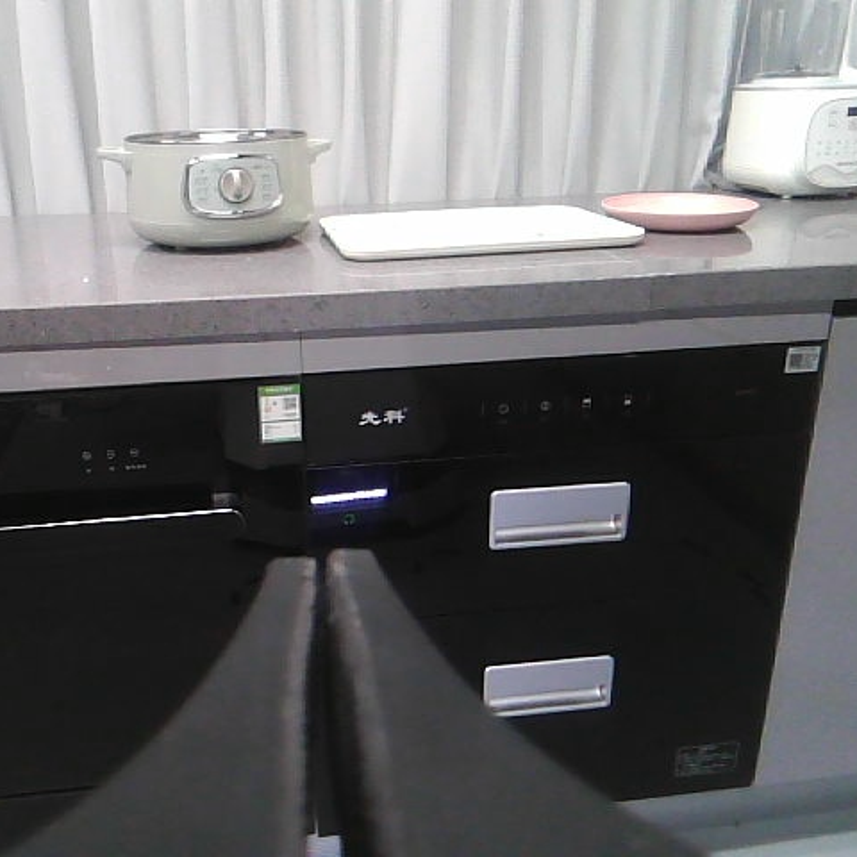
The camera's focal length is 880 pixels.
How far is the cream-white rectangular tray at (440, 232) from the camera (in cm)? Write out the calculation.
Actual span ≈ 38.7 cm
Edges: (330, 239), (624, 222)
Span in the image = √((624 − 330)² + (239 − 222)²) = 294 px
Distance from the camera = focal length × actual span / span in the image = 880 × 38.7 / 294 = 115.8 cm
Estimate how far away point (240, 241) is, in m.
1.093
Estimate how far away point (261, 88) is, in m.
1.437
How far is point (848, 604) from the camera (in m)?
1.116
